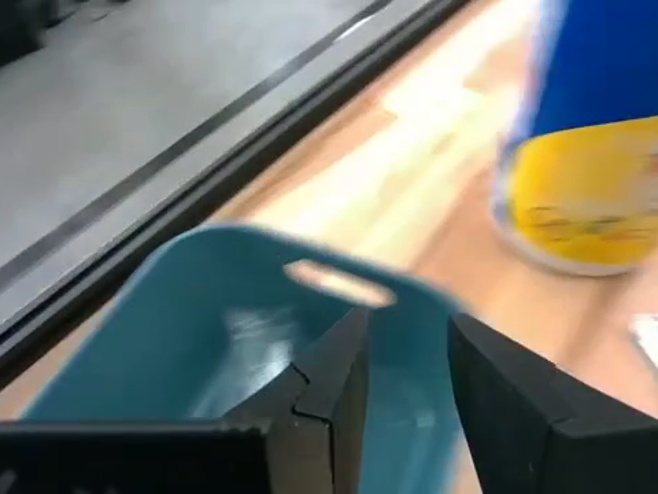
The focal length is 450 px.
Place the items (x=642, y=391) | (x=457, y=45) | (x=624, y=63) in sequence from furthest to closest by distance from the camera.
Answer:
(x=457, y=45) → (x=642, y=391) → (x=624, y=63)

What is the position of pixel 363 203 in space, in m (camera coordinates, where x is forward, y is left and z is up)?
(0.311, -0.025, 0.030)

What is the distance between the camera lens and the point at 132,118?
182.0 cm

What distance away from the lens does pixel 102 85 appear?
1.986 metres

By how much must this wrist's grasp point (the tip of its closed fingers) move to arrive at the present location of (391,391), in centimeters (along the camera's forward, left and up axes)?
(11.8, -1.3, -5.5)

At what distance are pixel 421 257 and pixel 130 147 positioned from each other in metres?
1.679

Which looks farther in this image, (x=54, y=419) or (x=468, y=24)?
(x=468, y=24)

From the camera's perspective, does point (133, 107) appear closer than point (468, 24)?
No

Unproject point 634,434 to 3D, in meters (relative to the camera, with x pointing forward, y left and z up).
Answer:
(0.040, -0.030, -0.018)

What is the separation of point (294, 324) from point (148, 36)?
239.5 cm

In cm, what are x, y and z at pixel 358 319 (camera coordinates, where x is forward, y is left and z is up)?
(10.0, -0.7, -1.6)

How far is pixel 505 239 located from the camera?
0.275m

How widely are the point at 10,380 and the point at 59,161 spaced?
1687 millimetres

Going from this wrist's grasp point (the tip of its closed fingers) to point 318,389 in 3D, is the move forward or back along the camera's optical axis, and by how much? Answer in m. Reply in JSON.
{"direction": "back", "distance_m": 0.041}

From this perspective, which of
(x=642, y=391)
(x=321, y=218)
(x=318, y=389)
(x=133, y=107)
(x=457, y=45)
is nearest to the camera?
(x=318, y=389)

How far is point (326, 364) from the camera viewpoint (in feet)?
0.248

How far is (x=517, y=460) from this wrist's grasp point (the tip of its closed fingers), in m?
0.045

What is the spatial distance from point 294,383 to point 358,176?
10.65 inches

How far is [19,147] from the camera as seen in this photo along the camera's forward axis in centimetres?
177.5

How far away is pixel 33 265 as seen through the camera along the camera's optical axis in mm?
1418

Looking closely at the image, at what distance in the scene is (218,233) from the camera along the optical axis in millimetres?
213

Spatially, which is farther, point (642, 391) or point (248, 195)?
point (248, 195)

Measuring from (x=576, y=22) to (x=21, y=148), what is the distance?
205.6 centimetres

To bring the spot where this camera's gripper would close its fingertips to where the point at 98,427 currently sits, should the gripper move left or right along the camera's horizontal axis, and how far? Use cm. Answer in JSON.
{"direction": "left", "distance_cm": 3.8}

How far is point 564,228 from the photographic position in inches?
8.75

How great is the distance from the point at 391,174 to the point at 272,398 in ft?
0.905

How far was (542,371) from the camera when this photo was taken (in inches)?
2.76
